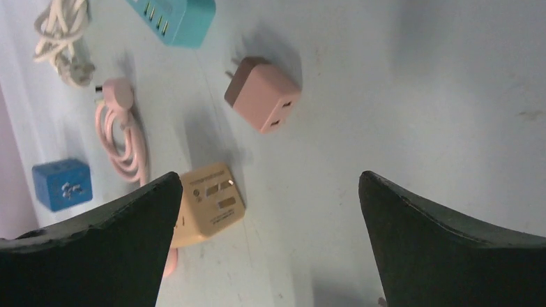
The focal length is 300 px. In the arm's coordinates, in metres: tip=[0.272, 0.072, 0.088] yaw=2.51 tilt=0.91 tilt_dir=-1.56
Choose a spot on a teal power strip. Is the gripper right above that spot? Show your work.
Teal power strip: at (174, 6)
Where the gripper would land: (340, 146)
Offset right in the picture ≈ -0.130 m
Offset up in the picture ≈ 0.107 m
Picture right, in the arm's axes = (cos(yaw), sin(yaw)) = (cos(2.51), sin(2.51)) = (-0.807, 0.590)
Picture up, in the arm's axes = (-sin(yaw), cos(yaw)) = (-0.590, -0.807)
Move = offset right × picture right + offset up × picture up = -0.130 × (-0.807, 0.590) + 0.107 × (-0.590, -0.807) = (0.042, -0.163) m
Target = tip + move = (0.272, 0.072) + (0.042, -0.163) = (0.314, -0.091) m
Length of the move = √(0.042² + (-0.163)²) = 0.168 m
Lined up (within 0.02 m)? 0.168 ≥ 0.02, so no
